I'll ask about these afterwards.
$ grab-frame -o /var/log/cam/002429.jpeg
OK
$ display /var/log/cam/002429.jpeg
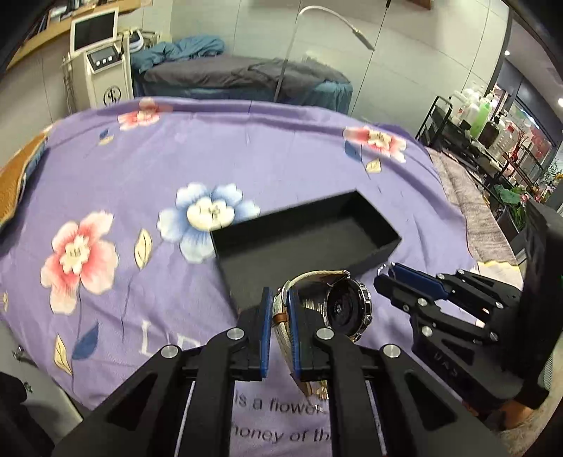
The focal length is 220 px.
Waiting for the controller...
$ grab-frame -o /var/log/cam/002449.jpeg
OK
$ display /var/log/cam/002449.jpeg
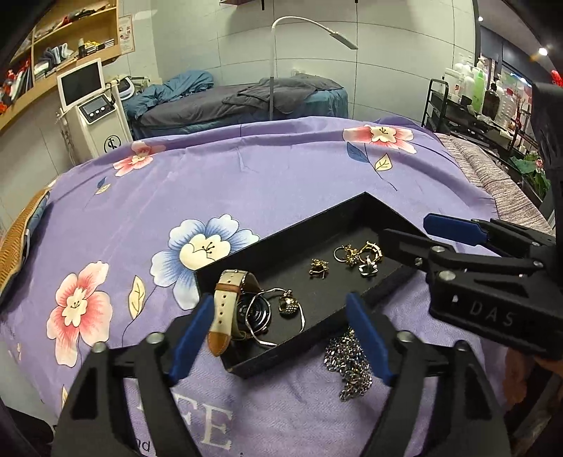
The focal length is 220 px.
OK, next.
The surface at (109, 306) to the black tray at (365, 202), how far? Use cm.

32.4 centimetres

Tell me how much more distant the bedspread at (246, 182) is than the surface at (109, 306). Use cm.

15.1 centimetres

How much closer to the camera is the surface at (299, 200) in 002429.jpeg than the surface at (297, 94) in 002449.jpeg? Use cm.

42.0 centimetres

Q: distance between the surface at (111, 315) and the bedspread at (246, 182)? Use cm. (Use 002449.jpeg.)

27.7 centimetres

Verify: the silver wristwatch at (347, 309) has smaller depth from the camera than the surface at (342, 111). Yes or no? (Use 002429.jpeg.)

yes

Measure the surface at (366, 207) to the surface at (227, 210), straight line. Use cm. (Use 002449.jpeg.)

18.4 centimetres

